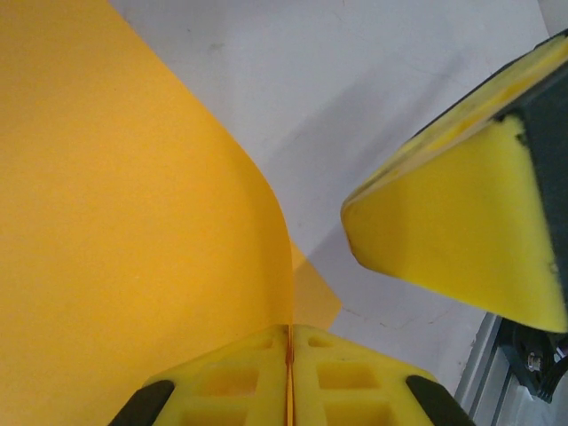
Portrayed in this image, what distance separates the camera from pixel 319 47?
166 millimetres

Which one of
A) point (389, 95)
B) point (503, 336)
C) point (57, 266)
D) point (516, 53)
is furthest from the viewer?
point (516, 53)

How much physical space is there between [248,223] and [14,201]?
0.235 ft

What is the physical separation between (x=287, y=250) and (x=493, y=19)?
29.7cm

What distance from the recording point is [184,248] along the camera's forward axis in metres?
0.117

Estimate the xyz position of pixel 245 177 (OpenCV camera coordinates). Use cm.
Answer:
(-1.5, -1.4, 13.4)

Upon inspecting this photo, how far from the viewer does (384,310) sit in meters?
0.176

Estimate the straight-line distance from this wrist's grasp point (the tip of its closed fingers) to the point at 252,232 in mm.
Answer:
50

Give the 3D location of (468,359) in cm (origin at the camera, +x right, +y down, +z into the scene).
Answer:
(11.7, 9.4, 22.0)

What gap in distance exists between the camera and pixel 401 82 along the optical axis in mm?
204

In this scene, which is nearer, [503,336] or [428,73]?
[428,73]

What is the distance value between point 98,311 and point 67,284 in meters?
0.012

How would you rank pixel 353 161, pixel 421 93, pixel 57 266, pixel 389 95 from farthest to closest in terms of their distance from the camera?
1. pixel 421 93
2. pixel 389 95
3. pixel 353 161
4. pixel 57 266

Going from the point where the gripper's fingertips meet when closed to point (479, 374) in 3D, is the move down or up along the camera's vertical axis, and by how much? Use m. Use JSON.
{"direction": "down", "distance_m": 0.072}

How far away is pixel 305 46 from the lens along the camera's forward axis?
160 mm

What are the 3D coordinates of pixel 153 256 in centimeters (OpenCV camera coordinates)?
(-4.2, 1.4, 11.1)

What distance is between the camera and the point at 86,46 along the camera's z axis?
0.344ft

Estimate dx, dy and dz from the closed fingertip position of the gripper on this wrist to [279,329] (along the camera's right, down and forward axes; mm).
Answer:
(-3, -6, -8)

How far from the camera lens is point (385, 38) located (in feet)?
0.653

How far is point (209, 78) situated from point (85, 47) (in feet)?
0.133

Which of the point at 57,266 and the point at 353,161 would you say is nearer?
the point at 57,266

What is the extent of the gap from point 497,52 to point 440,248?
1.035 feet

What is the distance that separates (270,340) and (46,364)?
0.062 metres

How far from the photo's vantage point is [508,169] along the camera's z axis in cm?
5.3

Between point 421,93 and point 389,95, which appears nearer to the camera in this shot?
point 389,95

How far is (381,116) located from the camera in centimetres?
18.9

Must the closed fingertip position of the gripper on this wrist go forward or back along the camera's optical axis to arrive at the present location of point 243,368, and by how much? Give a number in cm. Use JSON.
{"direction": "back", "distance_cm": 2.2}
